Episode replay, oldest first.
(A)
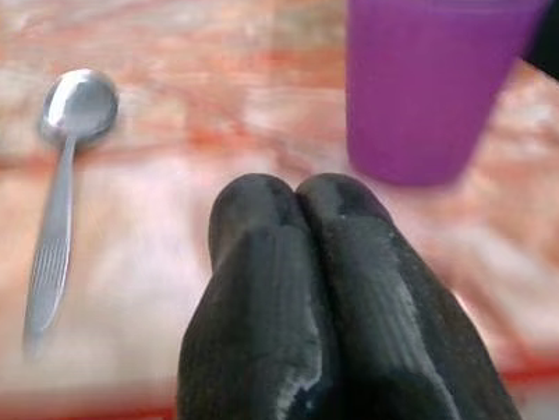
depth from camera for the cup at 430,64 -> 0.210 m
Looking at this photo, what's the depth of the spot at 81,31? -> 0.435 m
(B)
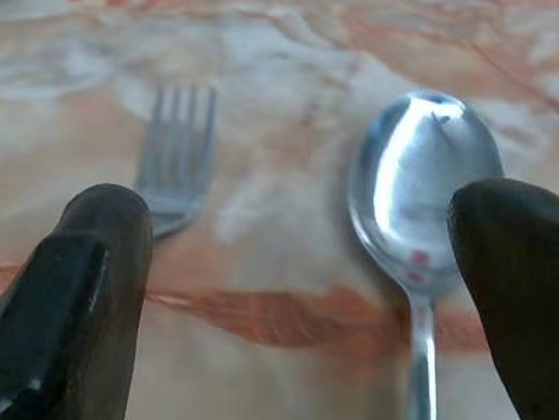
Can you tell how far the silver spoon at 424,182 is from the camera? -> 0.153 m
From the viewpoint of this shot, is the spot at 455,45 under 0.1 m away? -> no
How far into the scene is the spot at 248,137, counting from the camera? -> 0.190 m
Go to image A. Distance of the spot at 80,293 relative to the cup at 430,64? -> 0.146 m
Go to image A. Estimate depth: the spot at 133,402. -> 0.152 m
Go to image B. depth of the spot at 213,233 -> 0.164 m
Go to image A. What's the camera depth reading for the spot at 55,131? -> 0.269 m
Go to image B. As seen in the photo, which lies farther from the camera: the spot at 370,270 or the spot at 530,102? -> the spot at 530,102
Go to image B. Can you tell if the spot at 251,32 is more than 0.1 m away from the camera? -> yes
